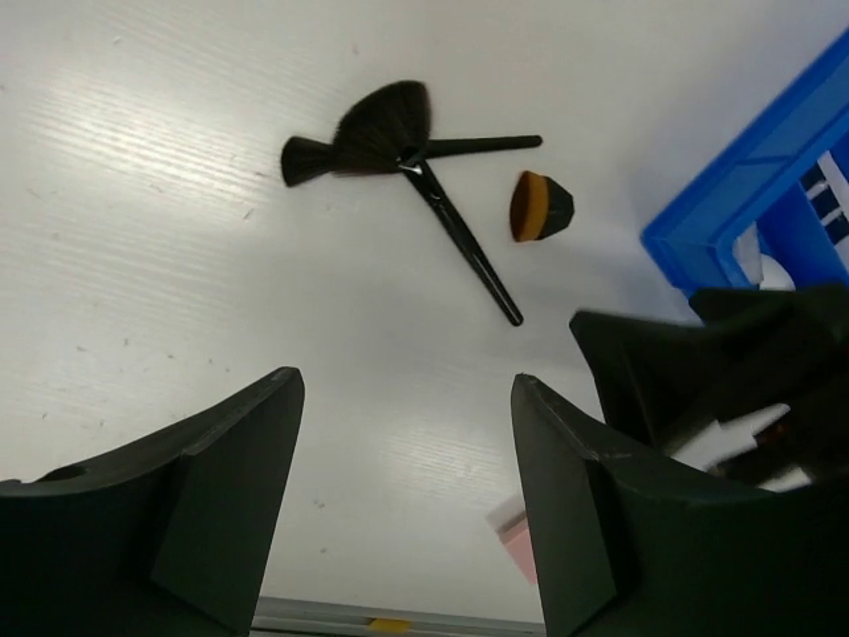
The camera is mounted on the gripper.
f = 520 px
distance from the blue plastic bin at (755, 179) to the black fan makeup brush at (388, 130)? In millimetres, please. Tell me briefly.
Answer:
About 243 millimetres, straight-line.
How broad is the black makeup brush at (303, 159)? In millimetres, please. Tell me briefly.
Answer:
Close to 31 millimetres.
